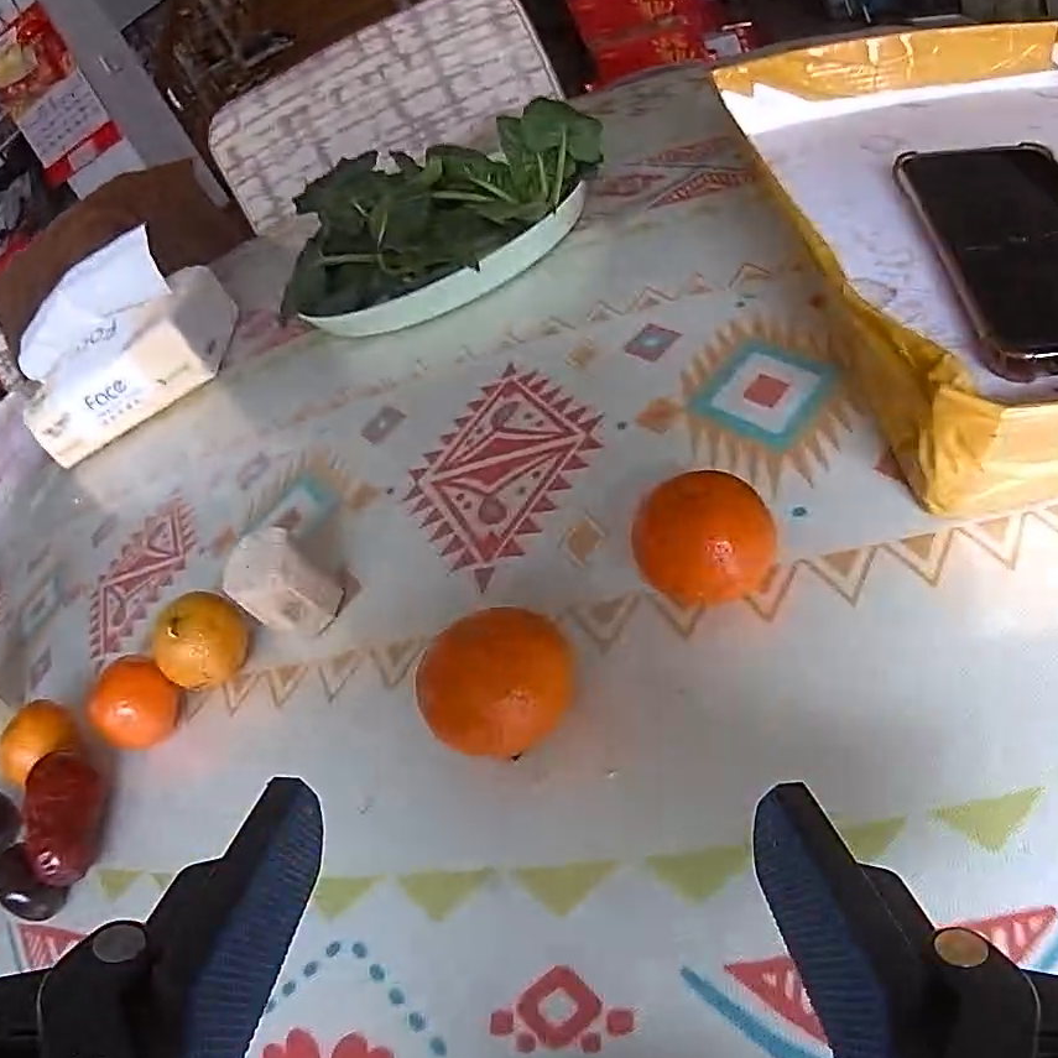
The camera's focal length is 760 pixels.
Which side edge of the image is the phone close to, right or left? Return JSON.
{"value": "right"}
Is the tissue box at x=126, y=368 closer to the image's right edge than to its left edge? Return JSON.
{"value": "no"}
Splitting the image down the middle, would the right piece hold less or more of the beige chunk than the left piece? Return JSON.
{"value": "less"}
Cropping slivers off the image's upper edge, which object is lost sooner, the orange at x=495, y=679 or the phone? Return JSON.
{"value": "the phone"}
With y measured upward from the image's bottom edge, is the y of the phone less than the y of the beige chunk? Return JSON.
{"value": "no"}
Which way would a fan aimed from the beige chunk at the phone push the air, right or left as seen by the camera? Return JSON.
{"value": "right"}
